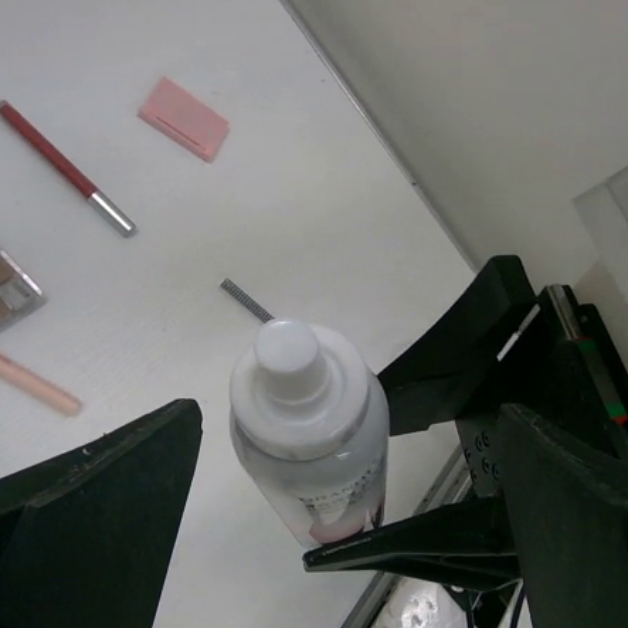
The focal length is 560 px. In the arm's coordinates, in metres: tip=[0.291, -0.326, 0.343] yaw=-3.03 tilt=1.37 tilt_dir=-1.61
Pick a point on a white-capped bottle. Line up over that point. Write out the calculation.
White-capped bottle: at (309, 421)
Where the gripper would land: (345, 411)
Offset right in the picture ≈ -0.016 m
Offset up in the picture ≈ -0.008 m
Picture right, in the arm's axes = (cos(yaw), sin(yaw)) = (cos(-3.03), sin(-3.03)) = (-0.994, -0.111)
Picture up, in the arm's axes = (-sin(yaw), cos(yaw)) = (0.111, -0.994)
Move = offset right · picture right + offset up · picture up = -0.016 · (-0.994, -0.111) + (-0.008) · (0.111, -0.994) = (0.015, 0.010) m
Target = tip + move = (0.291, -0.326) + (0.015, 0.010) = (0.306, -0.316) m
Distance to move = √(0.015² + 0.010²) = 0.018 m
Already lined up (within 0.02 m)? 0.018 < 0.02, so yes
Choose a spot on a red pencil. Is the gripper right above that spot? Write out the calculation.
Red pencil: at (95, 197)
Where the gripper would land: (345, 411)
Offset right in the picture ≈ -0.045 m
Offset up in the picture ≈ 0.249 m
Picture right, in the arm's axes = (cos(yaw), sin(yaw)) = (cos(-3.03), sin(-3.03)) = (-0.994, -0.111)
Picture up, in the arm's axes = (-sin(yaw), cos(yaw)) = (0.111, -0.994)
Move = offset right · picture right + offset up · picture up = -0.045 · (-0.994, -0.111) + 0.249 · (0.111, -0.994) = (0.072, -0.243) m
Target = tip + move = (0.291, -0.326) + (0.072, -0.243) = (0.363, -0.569) m
Distance to move = √(0.072² + (-0.243)²) = 0.253 m
Lined up (within 0.02 m)? 0.253 ≥ 0.02, so no
